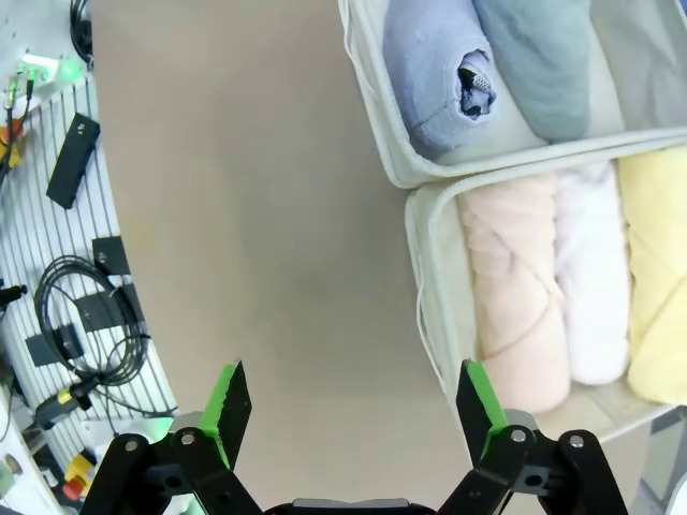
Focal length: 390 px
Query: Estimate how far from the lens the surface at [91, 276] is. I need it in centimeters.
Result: about 51.5 cm
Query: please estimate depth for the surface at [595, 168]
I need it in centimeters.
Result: about 26.6 cm
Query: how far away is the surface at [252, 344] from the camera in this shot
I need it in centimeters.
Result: about 39.4 cm
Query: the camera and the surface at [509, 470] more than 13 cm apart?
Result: no
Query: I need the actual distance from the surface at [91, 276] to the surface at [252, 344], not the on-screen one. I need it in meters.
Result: about 0.325 m
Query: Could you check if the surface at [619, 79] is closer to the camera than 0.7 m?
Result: yes
